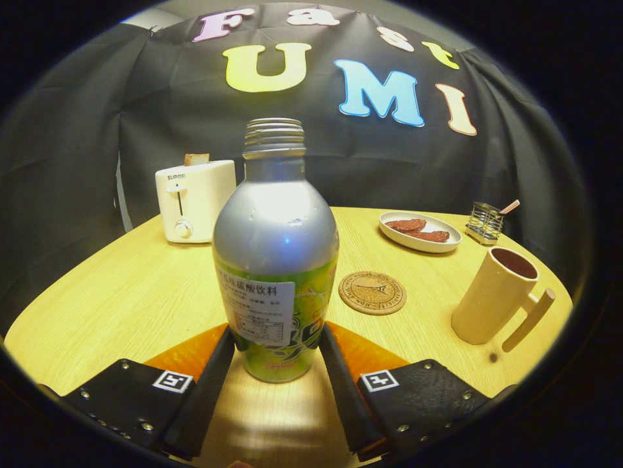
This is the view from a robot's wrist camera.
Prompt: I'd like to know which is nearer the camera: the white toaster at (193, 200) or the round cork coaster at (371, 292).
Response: The round cork coaster

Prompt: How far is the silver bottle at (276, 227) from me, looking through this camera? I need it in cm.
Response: 7.8cm

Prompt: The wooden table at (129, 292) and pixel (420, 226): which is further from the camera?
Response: Pixel (420, 226)

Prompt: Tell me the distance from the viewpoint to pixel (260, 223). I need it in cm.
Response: 7.7cm

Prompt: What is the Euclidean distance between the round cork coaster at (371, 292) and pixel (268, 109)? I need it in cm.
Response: 62.6cm

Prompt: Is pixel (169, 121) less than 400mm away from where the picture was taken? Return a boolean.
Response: False

